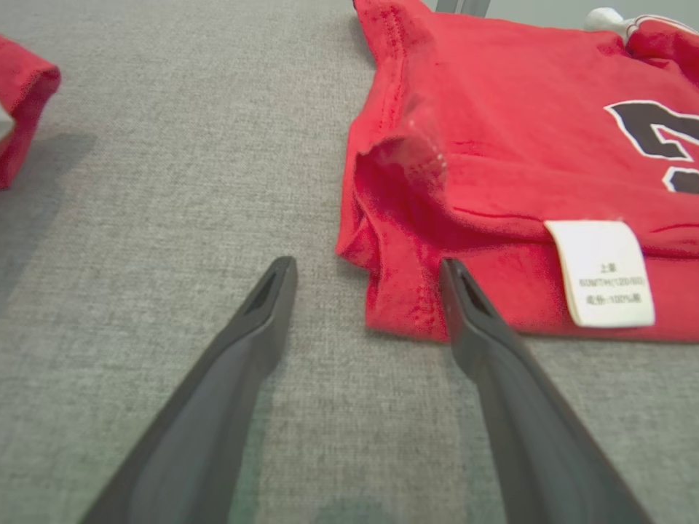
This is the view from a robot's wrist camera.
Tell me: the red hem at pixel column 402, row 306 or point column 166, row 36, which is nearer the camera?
Looks like the red hem at pixel column 402, row 306.
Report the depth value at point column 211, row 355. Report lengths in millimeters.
71 millimeters.
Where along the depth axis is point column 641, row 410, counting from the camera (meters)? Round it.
Looks like 0.09 meters.
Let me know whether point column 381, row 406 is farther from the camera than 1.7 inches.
yes
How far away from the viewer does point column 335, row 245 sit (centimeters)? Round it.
Looks like 11 centimeters.
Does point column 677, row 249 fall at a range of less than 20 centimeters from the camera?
yes
